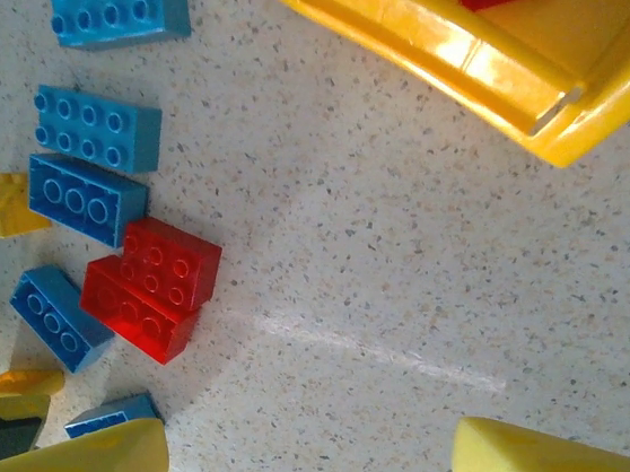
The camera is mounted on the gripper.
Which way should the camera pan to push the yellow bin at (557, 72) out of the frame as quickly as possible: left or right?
left
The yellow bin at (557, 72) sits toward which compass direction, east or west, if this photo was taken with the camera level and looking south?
west
